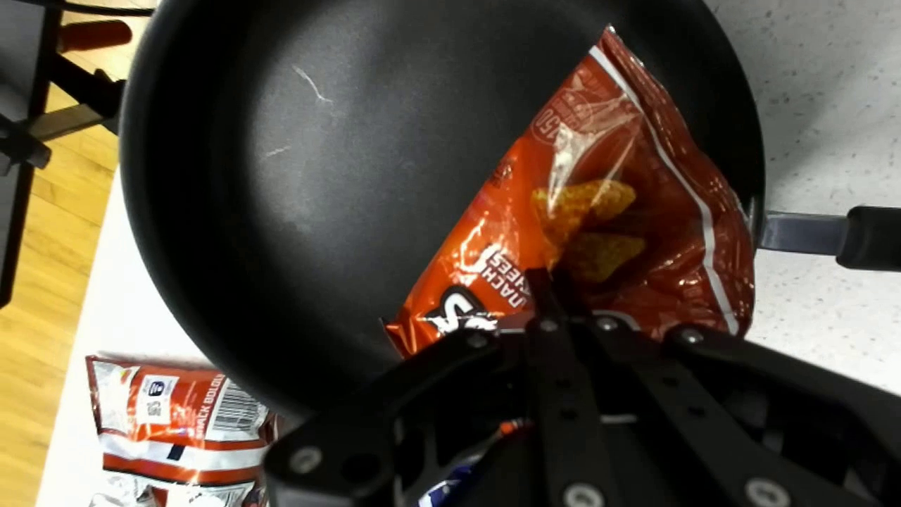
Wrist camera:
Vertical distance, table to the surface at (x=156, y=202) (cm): 5.4
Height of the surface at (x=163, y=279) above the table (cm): 6.0
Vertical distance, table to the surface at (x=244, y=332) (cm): 4.3
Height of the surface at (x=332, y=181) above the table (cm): 0.0
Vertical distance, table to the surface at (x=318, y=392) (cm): 4.2
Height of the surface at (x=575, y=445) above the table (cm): 20.6
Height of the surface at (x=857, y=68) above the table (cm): 0.0
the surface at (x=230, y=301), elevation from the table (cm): 3.7
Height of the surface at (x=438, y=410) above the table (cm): 18.4
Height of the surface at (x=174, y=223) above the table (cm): 4.8
